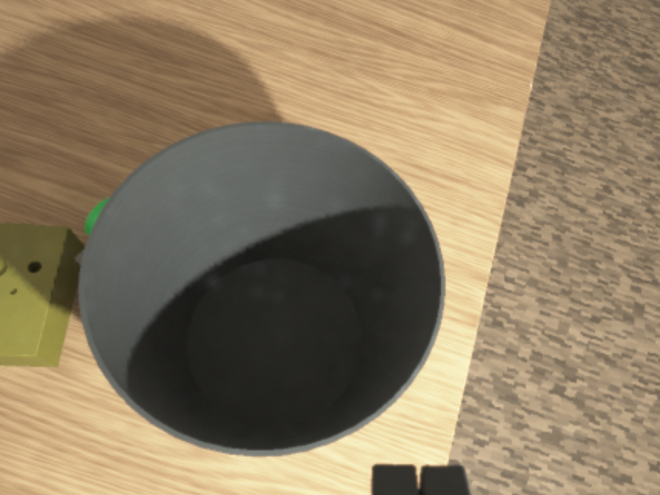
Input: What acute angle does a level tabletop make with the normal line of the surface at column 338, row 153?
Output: 2 deg.
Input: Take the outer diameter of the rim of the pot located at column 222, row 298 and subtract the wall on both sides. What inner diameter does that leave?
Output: 168 millimeters.
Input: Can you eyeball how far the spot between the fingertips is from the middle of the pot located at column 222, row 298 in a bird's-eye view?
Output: 105 millimeters.
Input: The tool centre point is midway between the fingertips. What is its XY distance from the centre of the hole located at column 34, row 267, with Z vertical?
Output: 236 millimeters.
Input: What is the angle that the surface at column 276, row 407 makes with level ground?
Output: 0 deg.
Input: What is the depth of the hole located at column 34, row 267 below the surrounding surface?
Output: 11 millimeters.
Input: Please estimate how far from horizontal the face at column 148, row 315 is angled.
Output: 79 deg.
